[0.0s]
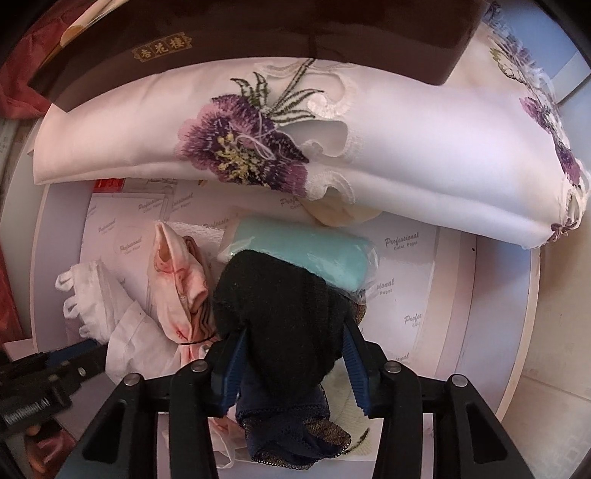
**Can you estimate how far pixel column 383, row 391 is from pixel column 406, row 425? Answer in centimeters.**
About 2.1 centimeters.

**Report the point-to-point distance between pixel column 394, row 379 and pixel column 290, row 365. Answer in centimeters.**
I get 6.0 centimeters.

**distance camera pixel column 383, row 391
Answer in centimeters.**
It's 6.6 centimeters away.

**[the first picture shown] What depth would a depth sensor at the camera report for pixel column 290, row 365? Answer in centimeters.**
Somewhere near 11.0 centimeters.

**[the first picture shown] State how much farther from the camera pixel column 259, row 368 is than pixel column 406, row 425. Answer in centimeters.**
It's 6.2 centimeters deeper.

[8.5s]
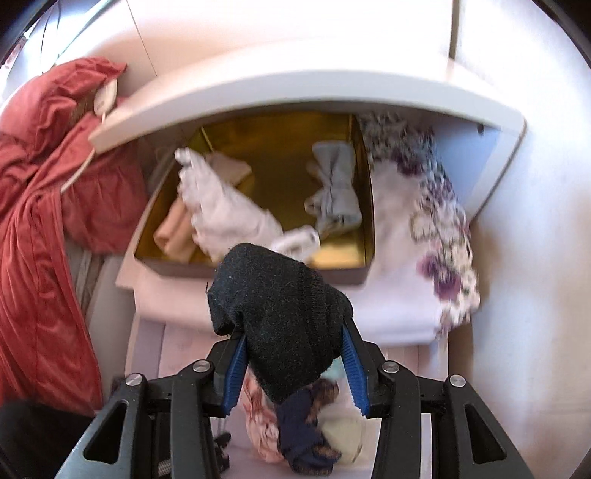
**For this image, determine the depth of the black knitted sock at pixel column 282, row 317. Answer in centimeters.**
It's roughly 10.8 centimeters from the lens.

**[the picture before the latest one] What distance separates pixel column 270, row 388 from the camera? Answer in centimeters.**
10.2 centimeters, roughly.

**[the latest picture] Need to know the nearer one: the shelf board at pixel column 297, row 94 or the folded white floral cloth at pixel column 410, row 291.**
Should be the shelf board.

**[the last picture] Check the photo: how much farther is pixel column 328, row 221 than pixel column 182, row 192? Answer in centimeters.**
Estimated 3.6 centimeters.

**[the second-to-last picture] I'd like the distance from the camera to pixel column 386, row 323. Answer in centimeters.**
19.9 centimeters, roughly.

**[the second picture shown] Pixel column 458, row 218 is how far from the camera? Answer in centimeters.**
Estimated at 28.2 centimeters.

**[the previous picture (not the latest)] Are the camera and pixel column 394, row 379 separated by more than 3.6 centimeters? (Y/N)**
Y.

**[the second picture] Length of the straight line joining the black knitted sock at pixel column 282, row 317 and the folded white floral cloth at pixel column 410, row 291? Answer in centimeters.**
Approximately 20.0 centimeters.

